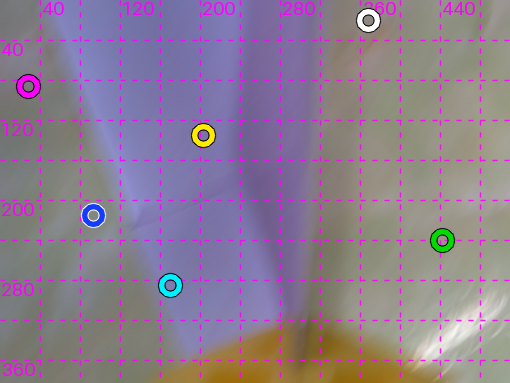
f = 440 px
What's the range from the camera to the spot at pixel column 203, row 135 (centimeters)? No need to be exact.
11

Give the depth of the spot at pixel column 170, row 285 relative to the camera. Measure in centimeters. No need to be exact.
11

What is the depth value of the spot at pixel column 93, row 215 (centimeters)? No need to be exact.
11

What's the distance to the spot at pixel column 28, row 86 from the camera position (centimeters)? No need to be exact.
11

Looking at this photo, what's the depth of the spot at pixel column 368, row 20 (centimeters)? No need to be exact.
12

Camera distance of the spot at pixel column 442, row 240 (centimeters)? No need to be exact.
11

